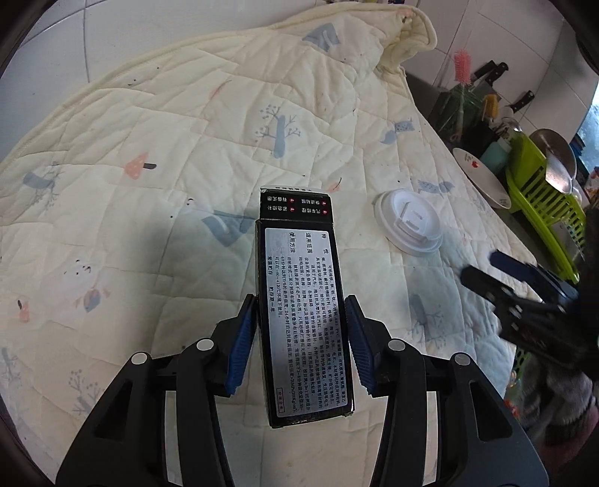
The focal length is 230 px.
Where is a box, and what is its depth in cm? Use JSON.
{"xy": [306, 364], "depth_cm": 9.6}
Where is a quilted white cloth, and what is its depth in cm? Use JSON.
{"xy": [130, 198], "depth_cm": 16.7}
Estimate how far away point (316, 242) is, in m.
0.125
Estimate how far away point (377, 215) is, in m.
0.246
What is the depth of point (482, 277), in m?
0.142
